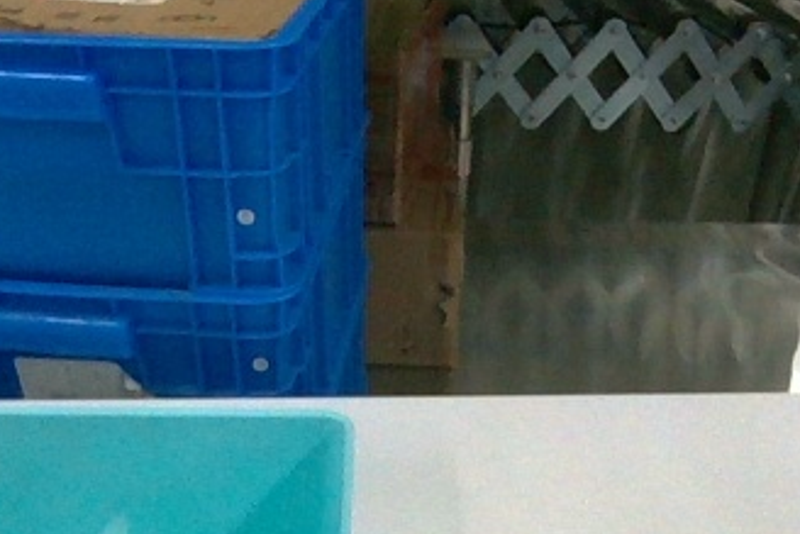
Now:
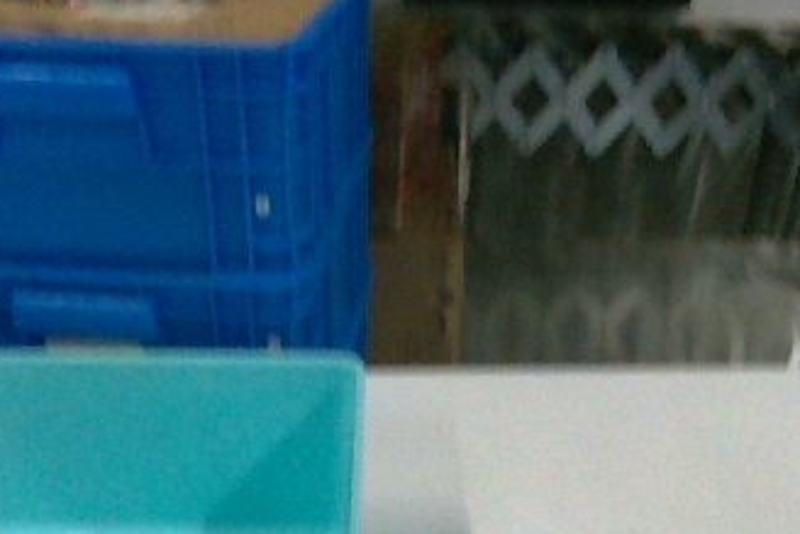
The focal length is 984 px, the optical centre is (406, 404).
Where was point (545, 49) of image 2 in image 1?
[551, 20]
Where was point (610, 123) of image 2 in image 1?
[619, 97]
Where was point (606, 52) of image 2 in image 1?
[614, 23]
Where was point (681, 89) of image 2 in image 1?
[693, 62]
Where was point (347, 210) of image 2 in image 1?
[340, 207]
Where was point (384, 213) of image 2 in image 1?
[380, 201]
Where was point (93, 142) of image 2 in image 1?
[60, 145]
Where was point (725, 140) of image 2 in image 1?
[738, 115]
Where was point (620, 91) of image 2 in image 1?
[629, 64]
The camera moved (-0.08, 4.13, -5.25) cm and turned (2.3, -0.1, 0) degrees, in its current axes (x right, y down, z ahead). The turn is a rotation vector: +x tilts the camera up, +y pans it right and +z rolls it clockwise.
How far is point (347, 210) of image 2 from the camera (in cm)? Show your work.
Same point in image 1: (340, 207)
Lens distortion: small
Corrected for the turn = (340, 207) rotated by (-2.3, 0.1, 0) degrees = (342, 248)
Disparity in y = 248 - 210 = 38 px
Pixels from centre = 248 - 404 = -156 px
Depth = (focal length · move down - pixels from centre · move ahead) / disparity = (984 · 4.13 - (-156) · (-5.25)) / 38 = (4063.92 - 819) / 38 = 3244.92 / 38 = 85.4 cm
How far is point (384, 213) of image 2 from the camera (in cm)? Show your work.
Same point in image 1: (380, 201)
Lens distortion: small
Corrected for the turn = (380, 201) rotated by (-2.3, 0.1, 0) degrees = (382, 242)
Disparity in y = 242 - 213 = 29 px
Pixels from centre = 242 - 404 = -162 px
Depth = (focal length · move down - pixels from centre · move ahead) / disparity = (984 · 4.13 - (-162) · (-5.25)) / 29 = (4063.92 - 850.5) / 29 = 3213.42 / 29 = 110.8 cm
